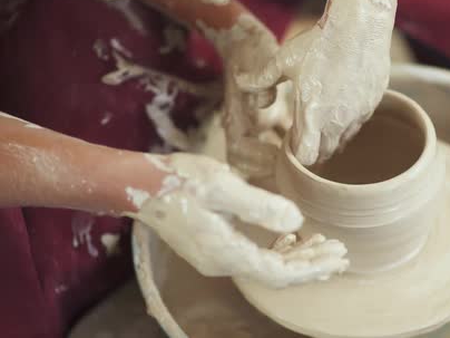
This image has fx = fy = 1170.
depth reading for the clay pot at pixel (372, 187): 87.7 centimetres
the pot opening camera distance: 100.1 centimetres
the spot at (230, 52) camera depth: 100.3 centimetres
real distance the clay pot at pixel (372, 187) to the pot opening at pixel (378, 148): 12.8 centimetres
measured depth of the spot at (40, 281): 97.9 centimetres
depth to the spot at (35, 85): 98.9 centimetres
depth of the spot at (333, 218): 89.9 centimetres
